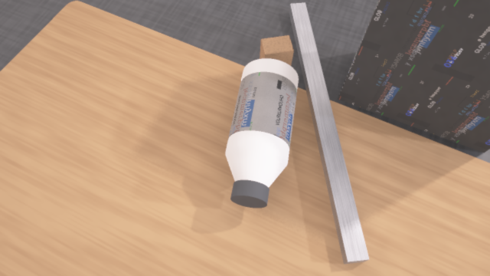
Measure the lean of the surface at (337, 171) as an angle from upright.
approx. 90°
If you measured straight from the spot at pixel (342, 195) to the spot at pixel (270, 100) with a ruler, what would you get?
approx. 10.1 cm
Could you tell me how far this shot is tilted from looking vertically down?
approx. 27°
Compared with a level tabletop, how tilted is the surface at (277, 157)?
approx. 52°
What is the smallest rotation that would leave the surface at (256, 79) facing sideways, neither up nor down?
approx. 65°
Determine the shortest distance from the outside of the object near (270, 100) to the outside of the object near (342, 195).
approx. 1.5 cm
